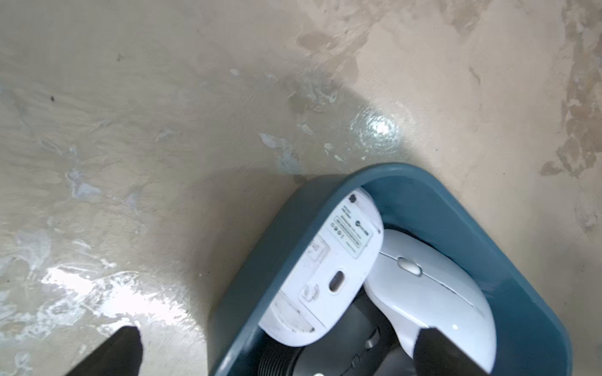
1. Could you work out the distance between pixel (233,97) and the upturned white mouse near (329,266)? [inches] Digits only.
4
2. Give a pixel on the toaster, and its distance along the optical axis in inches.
Not in view.
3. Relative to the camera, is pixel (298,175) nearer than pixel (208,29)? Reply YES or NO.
NO.
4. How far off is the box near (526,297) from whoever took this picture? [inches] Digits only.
8
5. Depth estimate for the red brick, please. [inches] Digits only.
Not in this picture.
